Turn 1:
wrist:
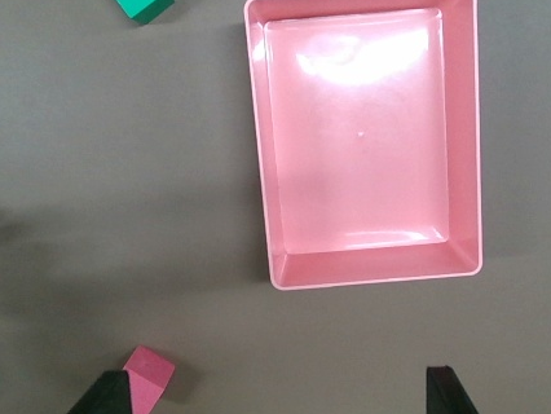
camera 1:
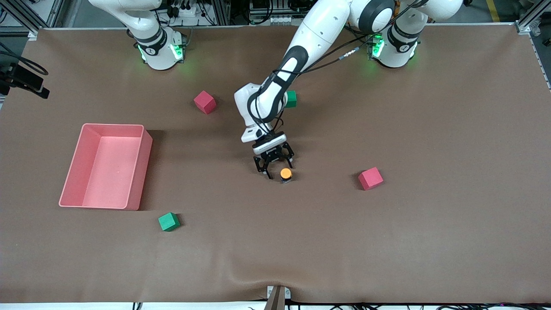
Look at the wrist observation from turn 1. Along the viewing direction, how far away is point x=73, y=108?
Approximately 0.644 m.
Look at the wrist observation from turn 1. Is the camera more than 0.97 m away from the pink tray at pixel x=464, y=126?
No
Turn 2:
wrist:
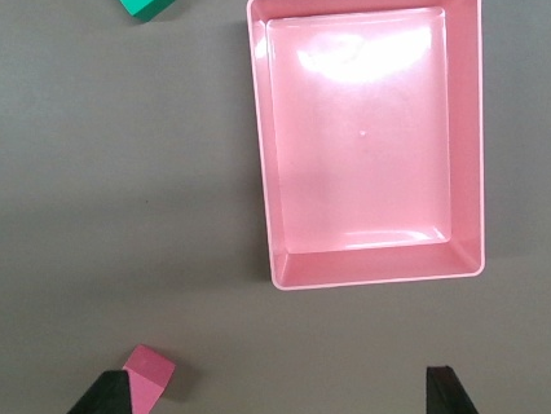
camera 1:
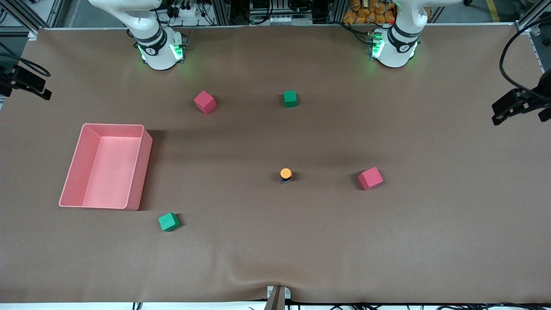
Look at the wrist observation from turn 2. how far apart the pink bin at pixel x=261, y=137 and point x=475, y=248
Roughly 0.276 m.
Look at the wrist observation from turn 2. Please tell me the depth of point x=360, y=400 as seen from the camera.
0.706 m or so.
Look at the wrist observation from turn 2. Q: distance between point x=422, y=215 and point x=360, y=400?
roughly 0.280 m
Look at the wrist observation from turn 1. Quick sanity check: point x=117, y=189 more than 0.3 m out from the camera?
Yes
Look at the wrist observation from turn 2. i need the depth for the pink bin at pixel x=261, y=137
Close to 0.540 m.
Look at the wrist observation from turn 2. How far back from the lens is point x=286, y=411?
Looks like 0.718 m.
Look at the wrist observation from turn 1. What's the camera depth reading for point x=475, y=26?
Depth: 0.495 m.
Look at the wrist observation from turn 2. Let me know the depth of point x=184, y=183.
The camera is 0.652 m from point x=184, y=183.
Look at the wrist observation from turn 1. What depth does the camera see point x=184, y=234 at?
About 0.671 m from the camera.
